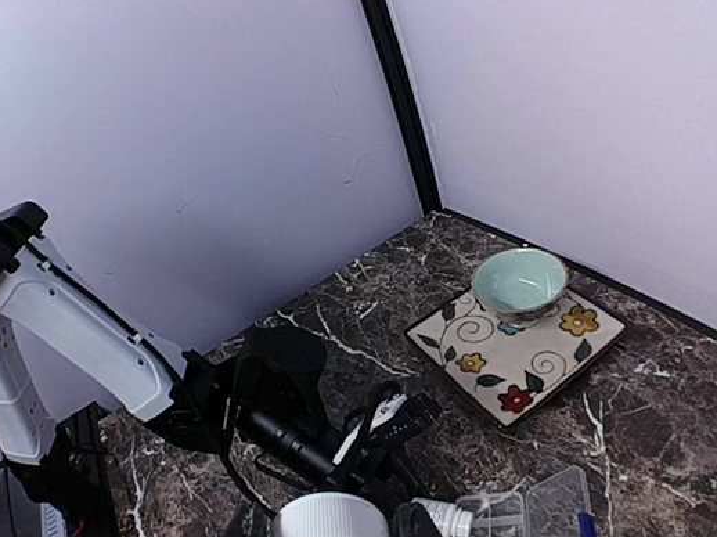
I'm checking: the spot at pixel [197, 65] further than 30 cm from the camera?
Yes.
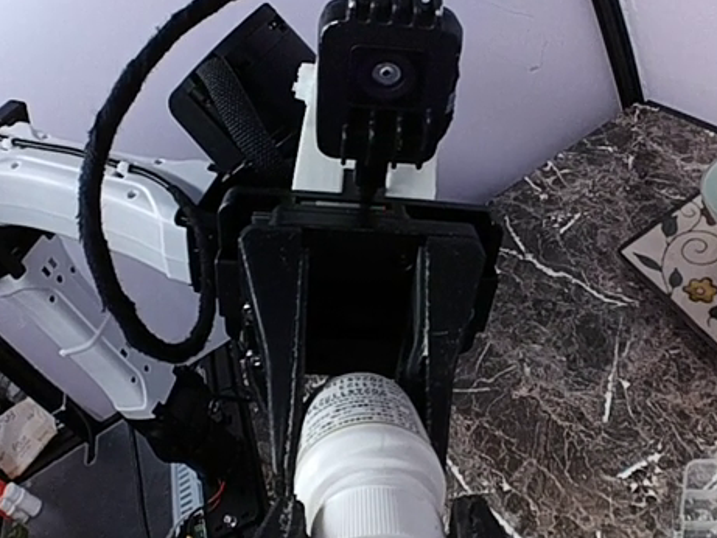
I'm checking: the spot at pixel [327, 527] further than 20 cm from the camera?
No.
